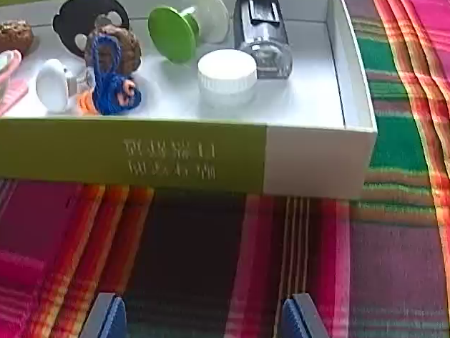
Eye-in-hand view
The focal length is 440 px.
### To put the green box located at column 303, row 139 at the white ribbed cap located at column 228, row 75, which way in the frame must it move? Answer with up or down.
up

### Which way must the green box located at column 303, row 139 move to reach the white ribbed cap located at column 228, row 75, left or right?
left

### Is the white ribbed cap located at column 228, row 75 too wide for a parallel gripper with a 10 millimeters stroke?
yes

